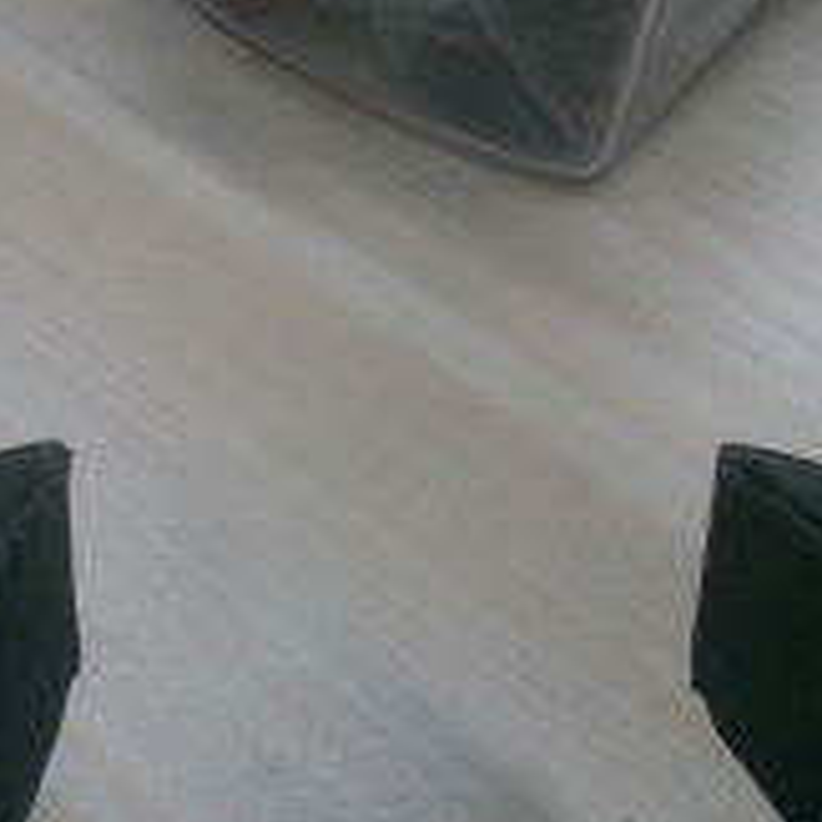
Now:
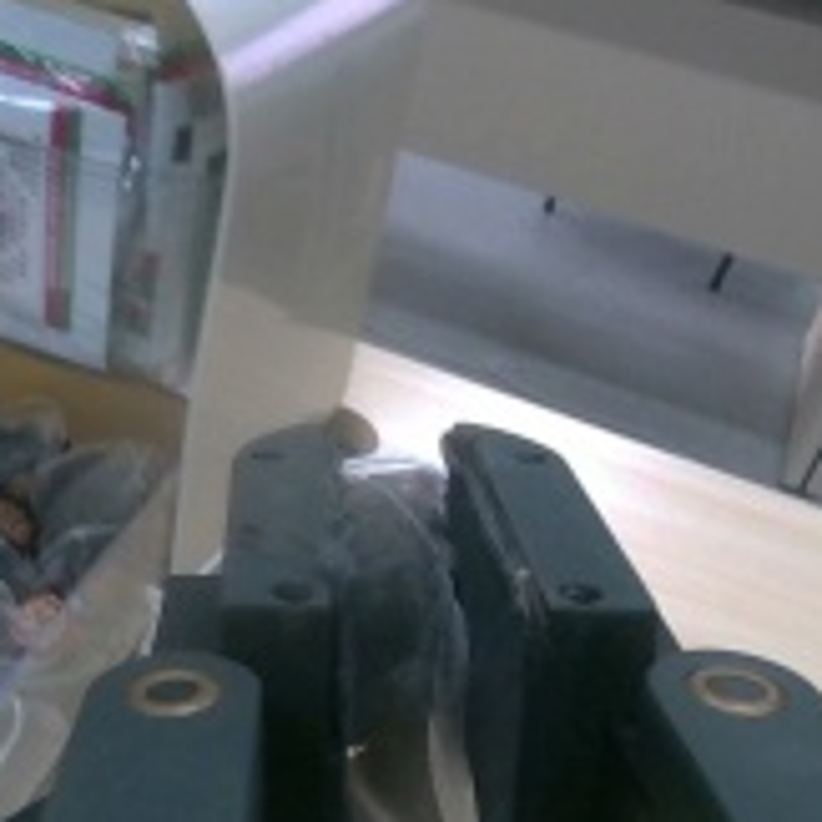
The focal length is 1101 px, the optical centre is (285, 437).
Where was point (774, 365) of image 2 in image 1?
out of view
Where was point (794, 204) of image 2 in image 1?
out of view
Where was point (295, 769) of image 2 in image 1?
on the gripper
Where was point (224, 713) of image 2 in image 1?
on the gripper
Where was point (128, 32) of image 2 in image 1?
out of view
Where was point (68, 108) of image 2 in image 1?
out of view
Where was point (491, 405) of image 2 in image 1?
out of view
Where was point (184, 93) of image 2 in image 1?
out of view
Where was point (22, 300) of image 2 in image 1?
out of view
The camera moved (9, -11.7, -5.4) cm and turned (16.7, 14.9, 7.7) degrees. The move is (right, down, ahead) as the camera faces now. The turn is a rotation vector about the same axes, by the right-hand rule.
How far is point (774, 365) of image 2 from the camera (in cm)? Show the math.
Match in image 1: out of view, so can't triangulate
Depth by eye ~ 194.1 cm
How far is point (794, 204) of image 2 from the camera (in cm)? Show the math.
Match in image 1: out of view, so can't triangulate
Depth by eye ~ 147.1 cm
